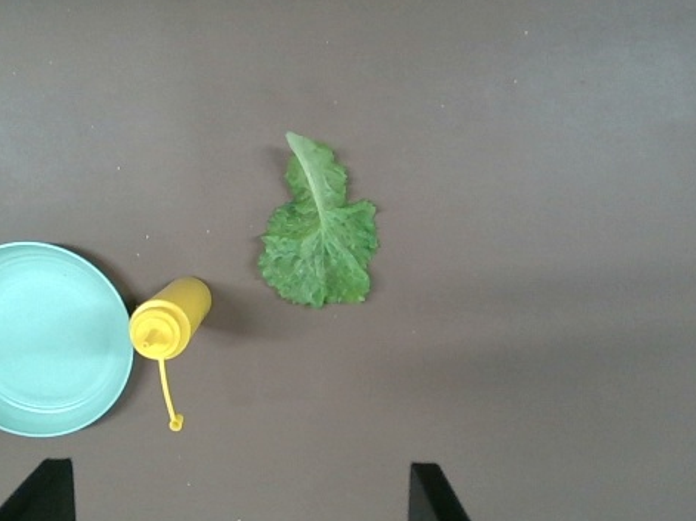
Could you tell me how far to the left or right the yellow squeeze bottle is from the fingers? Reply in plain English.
Estimate: 8 cm left.
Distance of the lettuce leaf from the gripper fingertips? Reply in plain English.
I estimate 40 cm.
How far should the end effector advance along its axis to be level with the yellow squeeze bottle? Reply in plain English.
Approximately 26 cm.
